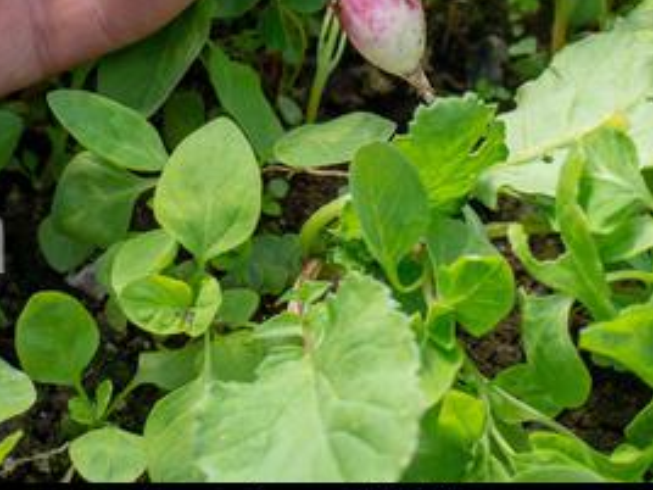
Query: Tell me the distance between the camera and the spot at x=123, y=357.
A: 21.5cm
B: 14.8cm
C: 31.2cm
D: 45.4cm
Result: D
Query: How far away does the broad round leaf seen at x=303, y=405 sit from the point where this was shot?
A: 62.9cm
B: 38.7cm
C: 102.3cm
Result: B
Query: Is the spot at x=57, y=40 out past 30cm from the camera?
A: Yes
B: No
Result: A
